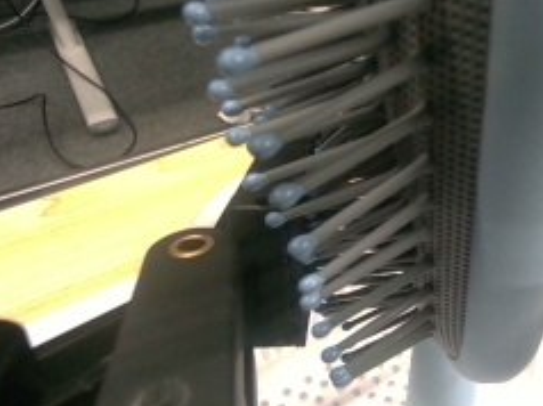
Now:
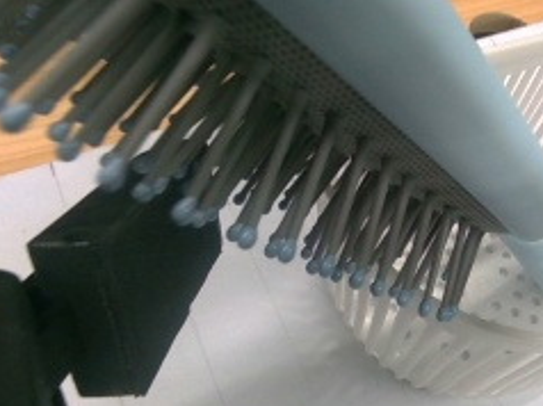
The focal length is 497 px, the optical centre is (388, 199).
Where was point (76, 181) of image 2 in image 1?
out of view
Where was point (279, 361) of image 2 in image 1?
out of view
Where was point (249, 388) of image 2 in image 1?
out of view
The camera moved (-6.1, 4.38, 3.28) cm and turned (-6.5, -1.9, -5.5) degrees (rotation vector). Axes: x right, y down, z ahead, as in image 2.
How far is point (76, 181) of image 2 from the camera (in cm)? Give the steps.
In image 1: out of view, so can't triangulate
Depth by eye ≈ 21.3 cm
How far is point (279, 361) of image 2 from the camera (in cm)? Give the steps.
In image 1: out of view, so can't triangulate
Depth by eye ≈ 18.7 cm
